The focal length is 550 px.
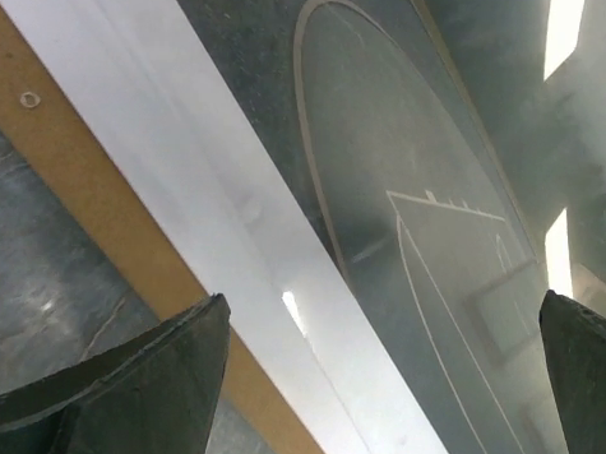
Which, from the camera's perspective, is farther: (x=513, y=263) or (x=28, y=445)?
(x=513, y=263)

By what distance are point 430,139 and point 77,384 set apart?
0.130 m

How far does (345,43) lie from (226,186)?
0.056m

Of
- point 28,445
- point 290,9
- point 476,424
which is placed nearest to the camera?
point 28,445

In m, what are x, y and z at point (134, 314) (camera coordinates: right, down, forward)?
(-0.050, 0.027, 0.178)

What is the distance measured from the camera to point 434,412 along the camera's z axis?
203 mm

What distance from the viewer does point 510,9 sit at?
0.583 feet

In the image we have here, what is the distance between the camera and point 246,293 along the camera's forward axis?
178 millimetres

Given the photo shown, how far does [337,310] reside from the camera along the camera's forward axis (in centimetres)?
18.6

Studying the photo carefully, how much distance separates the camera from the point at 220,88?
0.541ft

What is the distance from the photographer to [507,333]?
0.668ft

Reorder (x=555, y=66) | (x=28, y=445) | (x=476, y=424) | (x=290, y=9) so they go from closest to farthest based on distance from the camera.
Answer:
(x=28, y=445)
(x=290, y=9)
(x=555, y=66)
(x=476, y=424)

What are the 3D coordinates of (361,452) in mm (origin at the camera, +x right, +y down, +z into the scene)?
(22, 82, 199)

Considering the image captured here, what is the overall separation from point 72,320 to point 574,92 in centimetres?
18.3

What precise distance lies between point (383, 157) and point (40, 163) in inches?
3.84

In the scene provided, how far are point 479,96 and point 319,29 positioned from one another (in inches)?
2.28

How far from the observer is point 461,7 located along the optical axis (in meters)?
0.174

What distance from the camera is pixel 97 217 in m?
0.166

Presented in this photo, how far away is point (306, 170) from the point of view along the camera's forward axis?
0.175 m

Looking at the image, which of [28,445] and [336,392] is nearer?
[28,445]

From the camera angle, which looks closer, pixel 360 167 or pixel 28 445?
pixel 28 445

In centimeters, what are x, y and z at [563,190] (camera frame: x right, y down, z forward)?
(9.8, -1.4, 19.6)

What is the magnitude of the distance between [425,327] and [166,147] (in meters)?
0.105
